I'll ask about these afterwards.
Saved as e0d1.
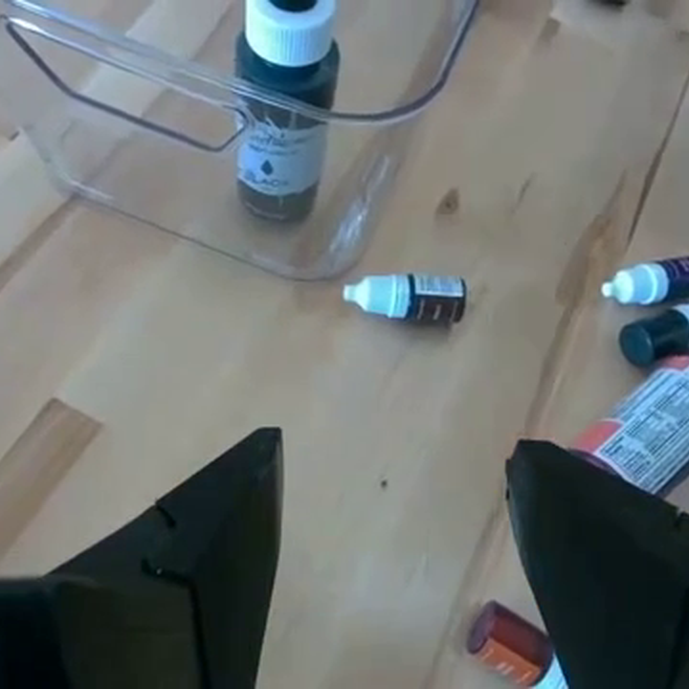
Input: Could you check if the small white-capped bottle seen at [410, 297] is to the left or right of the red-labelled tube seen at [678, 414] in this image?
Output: Left.
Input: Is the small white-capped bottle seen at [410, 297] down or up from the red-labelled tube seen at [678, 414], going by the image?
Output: Up.
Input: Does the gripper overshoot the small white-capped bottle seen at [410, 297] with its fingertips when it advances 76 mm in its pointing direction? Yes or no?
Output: No.
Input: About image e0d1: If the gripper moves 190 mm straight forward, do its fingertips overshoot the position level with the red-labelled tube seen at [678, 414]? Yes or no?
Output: Yes.
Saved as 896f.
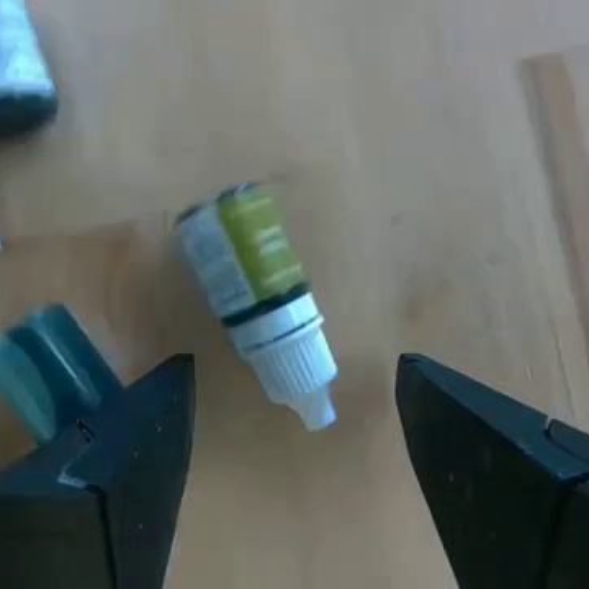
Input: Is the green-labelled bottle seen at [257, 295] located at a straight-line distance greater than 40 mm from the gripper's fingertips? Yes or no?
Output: No.
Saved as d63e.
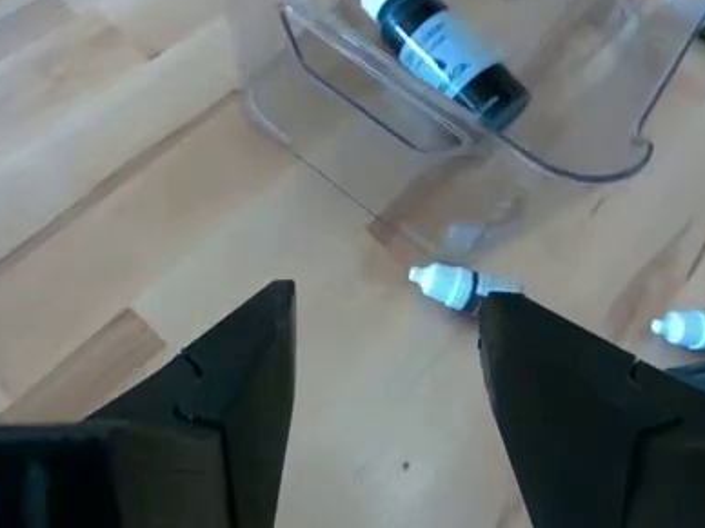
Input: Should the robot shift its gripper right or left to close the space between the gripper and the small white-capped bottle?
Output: Right.
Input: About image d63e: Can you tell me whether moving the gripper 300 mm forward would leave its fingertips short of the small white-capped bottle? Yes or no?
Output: No.
